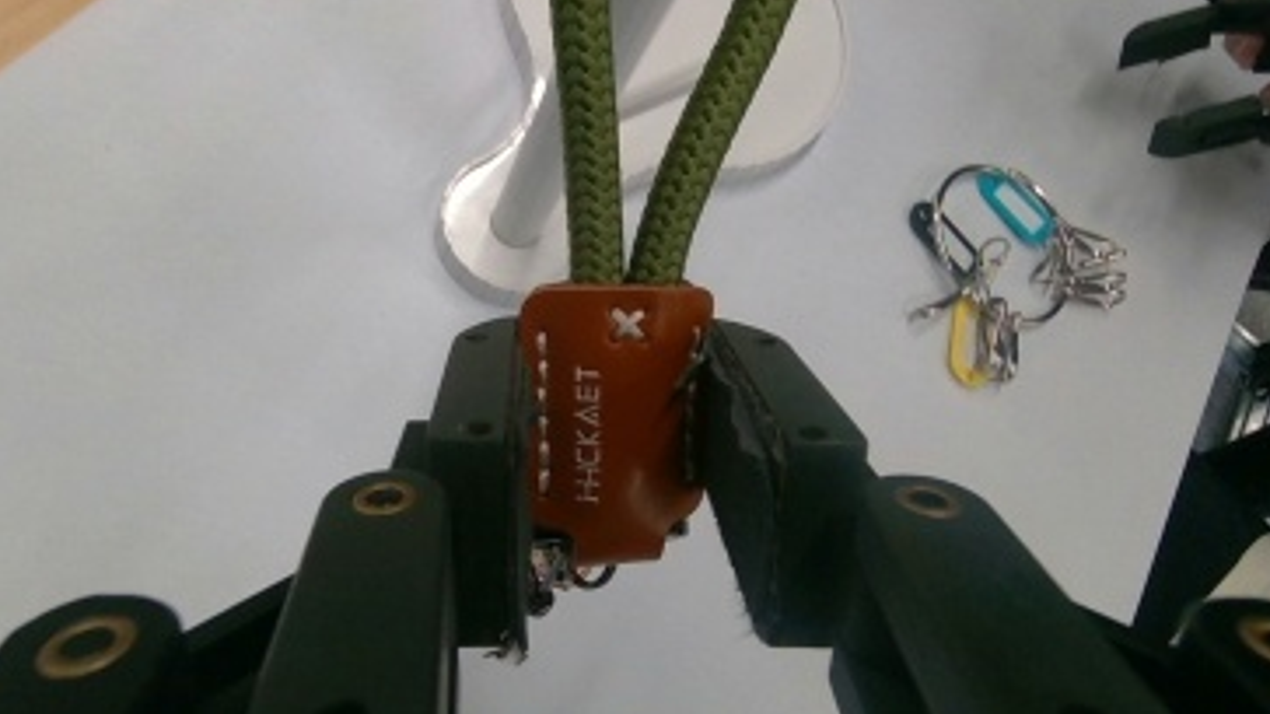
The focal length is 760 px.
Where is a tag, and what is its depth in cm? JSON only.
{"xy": [610, 334], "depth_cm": 10.2}
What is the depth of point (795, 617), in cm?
8.2
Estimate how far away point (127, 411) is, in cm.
25.1
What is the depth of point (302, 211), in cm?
28.3
